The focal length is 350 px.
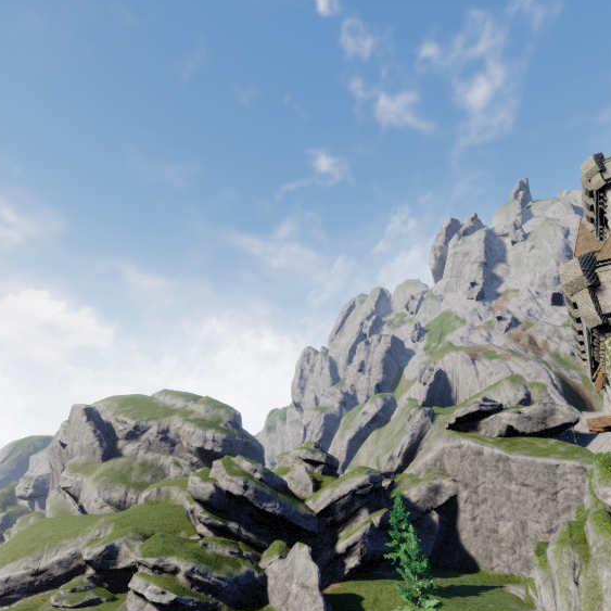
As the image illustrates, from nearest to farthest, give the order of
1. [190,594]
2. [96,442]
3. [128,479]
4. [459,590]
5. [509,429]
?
1. [190,594]
2. [459,590]
3. [509,429]
4. [128,479]
5. [96,442]

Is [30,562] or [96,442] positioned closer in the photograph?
[30,562]

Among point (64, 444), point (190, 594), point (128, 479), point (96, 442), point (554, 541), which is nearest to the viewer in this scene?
point (554, 541)

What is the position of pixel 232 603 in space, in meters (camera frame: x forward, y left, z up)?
(38.02, 8.08, -33.10)

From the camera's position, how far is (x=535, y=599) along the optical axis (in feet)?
117

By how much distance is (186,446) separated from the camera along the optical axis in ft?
231

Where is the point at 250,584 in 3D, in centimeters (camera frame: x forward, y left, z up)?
(4063, 658, -3303)

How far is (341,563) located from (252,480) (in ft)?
52.3

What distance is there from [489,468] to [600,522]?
38.8 meters

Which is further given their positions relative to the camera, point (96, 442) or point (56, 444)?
point (56, 444)

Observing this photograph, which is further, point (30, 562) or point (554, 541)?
point (30, 562)

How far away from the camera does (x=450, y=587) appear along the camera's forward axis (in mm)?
43183

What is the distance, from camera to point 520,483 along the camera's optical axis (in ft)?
156

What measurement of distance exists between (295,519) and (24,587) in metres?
34.0

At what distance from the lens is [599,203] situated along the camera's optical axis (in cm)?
3342

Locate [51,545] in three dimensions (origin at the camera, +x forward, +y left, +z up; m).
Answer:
(45.30, 33.55, -31.75)

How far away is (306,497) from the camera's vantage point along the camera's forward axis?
52143 mm

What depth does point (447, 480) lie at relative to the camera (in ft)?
183

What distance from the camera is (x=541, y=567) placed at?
91.3 feet

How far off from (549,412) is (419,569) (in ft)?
133

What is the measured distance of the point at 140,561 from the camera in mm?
38847

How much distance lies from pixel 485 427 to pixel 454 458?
25.3 feet

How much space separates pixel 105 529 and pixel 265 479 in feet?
74.3
